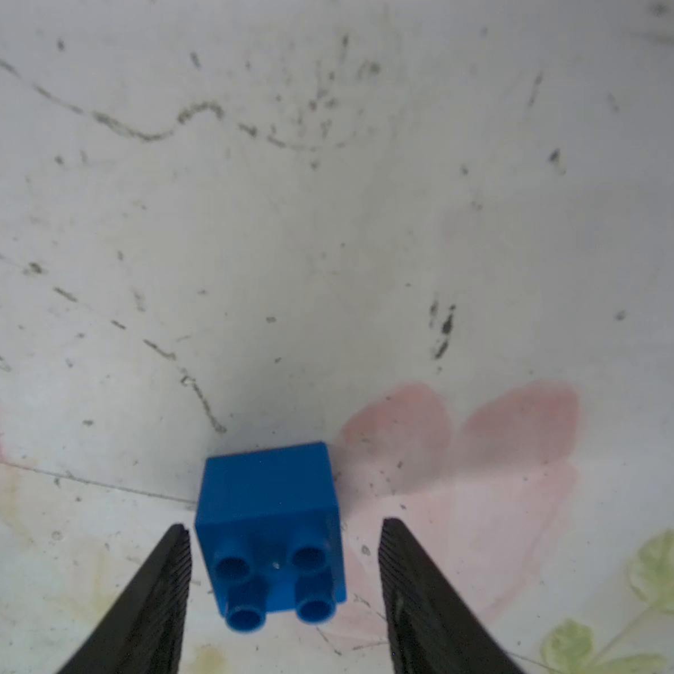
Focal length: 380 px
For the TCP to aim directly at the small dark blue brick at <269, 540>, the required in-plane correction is 0.3 centimetres left and 0.8 centimetres up.
